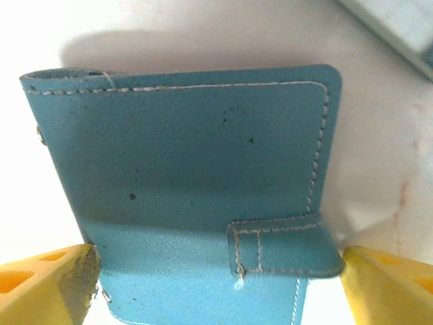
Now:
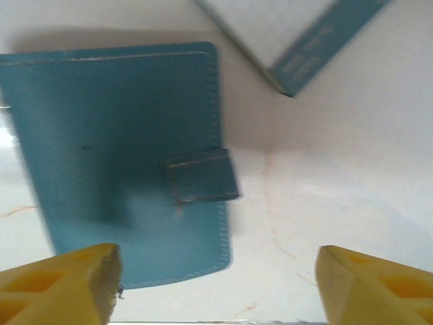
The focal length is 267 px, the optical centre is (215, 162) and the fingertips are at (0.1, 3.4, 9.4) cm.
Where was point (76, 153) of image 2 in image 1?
[113, 204]
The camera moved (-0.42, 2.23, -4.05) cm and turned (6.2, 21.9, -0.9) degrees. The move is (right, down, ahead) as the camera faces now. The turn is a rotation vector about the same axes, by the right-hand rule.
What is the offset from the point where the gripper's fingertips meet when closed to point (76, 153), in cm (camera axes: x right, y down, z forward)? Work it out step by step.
In image 1: (113, 204)
Lens distortion: small
Corrected for the turn = (113, 204) rotated by (-6.2, -21.9, 0.9) degrees = (-39, 248)
Shift in x = -39 - 76 = -115 px
Pixels from centre = -39 - 215 = -254 px
Depth = (focal length · move right - pixels from centre · move ahead) / shift = (267 · (-0.42) - (-254) · (-4.05)) / (-115) = (-112.14 - 1028.7) / (-115) = -1140.84 / (-115) = 9.9 cm
Right of the camera = (x - centre x) · depth / focal length = (76 - 215) · 9.9 / 267 = -5.2 cm
Down from the camera = (y - centre y) · depth / focal length = (153 - 162) · 9.9 / 267 = -0.3 cm
Offset = (right, down, depth) - fingertips = (-5.2, -0.3, 9.9) - (0.1, 3.4, 9.4) = (-5.3, -3.7, 0.5) cm
Would closing now pinch that exact spot? no
